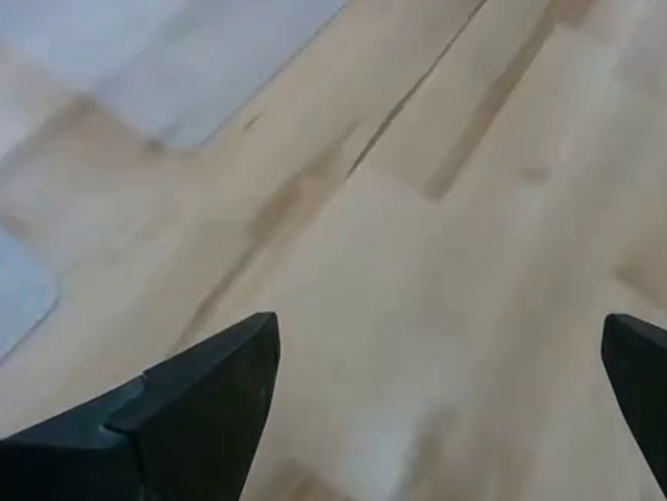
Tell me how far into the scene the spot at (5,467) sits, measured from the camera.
Depth: 1.8 inches.
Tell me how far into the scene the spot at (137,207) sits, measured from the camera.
Depth: 9.1 inches.
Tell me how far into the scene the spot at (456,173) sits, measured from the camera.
Depth: 9.5 inches.
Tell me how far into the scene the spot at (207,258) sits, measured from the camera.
Depth: 8.8 inches.
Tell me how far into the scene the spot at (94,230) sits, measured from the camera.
Depth: 8.9 inches.
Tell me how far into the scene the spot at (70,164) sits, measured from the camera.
Depth: 9.4 inches.
